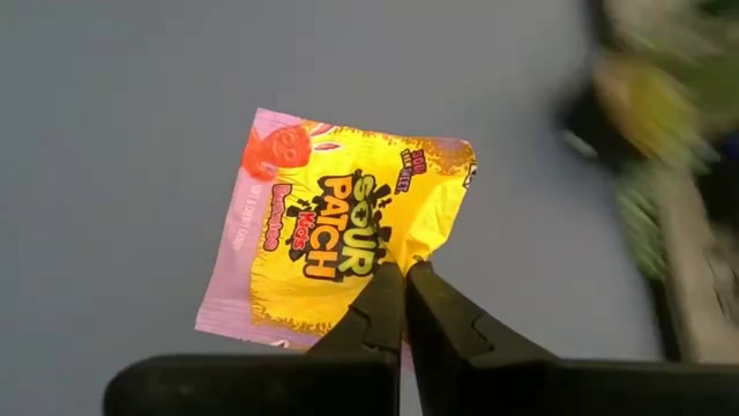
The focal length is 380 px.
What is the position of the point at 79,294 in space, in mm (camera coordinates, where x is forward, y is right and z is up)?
(179, -142, -41)

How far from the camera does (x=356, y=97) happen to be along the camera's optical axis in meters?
0.258

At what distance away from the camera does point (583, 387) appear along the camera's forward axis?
3.5 cm

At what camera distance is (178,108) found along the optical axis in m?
0.211

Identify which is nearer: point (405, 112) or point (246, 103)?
point (246, 103)

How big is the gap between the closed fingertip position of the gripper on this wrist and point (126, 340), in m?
0.159

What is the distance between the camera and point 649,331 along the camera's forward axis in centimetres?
33.7

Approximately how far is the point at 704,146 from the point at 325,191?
1.103 feet

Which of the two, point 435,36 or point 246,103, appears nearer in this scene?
point 246,103

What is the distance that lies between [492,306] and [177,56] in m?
0.265

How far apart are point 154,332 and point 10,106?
130mm

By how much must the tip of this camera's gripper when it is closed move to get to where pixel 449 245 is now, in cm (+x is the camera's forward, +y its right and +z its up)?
(16.0, 4.5, -0.7)

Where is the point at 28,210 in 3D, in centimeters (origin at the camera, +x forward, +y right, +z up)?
(17.7, -16.5, 0.0)

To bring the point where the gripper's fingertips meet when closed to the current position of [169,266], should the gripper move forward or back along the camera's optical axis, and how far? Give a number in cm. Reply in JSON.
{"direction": "forward", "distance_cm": 8.8}

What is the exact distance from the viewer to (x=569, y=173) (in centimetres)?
33.0

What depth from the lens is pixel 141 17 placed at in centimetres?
21.1

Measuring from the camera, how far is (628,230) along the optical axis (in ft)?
1.144

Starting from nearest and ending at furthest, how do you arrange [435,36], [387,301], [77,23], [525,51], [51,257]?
[387,301]
[51,257]
[77,23]
[435,36]
[525,51]

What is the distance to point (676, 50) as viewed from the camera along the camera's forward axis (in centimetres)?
27.0

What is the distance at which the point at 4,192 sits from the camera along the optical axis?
0.573 feet

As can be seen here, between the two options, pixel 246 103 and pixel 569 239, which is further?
pixel 569 239

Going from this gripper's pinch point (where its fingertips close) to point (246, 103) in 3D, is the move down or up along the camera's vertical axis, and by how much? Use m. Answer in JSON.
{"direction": "up", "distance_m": 0.084}

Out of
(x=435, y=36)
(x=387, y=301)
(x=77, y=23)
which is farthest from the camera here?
(x=435, y=36)

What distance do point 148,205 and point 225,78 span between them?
0.287 ft

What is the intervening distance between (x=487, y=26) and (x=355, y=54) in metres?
0.134

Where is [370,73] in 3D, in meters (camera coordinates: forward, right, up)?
(0.265, -0.001, 0.098)

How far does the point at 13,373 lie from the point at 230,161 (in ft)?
0.453
